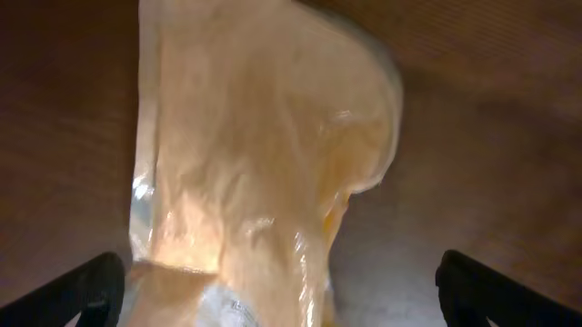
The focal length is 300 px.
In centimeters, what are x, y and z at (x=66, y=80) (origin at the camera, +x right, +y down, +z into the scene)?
(-11.4, -4.3, 14.8)

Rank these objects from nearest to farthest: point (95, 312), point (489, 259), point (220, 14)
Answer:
1. point (95, 312)
2. point (220, 14)
3. point (489, 259)

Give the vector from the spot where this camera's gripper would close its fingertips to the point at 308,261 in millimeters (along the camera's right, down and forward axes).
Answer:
(10, 19, 66)

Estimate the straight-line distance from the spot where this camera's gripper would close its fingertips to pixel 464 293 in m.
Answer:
0.051

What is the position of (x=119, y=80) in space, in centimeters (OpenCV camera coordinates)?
(-8.8, -4.3, 14.9)

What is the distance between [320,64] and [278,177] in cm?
6.2

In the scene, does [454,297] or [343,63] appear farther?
[343,63]

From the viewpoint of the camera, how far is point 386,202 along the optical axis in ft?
0.530

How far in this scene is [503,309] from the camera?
69 millimetres

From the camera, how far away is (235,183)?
15.7 centimetres

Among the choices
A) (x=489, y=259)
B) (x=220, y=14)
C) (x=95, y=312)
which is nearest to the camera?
(x=95, y=312)

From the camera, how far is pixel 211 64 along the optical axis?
0.150m

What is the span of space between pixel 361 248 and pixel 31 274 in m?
0.181

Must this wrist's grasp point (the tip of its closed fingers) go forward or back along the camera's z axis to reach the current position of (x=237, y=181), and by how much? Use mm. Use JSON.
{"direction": "forward", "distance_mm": 62}

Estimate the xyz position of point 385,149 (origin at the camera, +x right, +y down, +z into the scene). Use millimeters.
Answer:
(50, -8, 158)

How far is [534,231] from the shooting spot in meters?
0.167

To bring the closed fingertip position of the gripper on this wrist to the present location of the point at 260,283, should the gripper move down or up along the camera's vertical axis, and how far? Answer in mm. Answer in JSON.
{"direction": "down", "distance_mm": 32}

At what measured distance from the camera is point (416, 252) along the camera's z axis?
165 millimetres

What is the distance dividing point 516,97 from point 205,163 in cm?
17.0

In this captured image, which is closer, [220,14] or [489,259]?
[220,14]

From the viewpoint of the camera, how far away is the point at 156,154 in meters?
0.154

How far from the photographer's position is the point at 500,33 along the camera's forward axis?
15.3cm

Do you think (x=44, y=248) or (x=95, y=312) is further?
(x=44, y=248)

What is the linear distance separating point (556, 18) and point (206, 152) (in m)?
0.196

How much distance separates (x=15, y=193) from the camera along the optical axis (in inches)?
6.05

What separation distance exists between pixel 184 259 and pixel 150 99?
8.7cm

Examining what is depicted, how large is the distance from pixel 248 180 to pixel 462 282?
0.106m
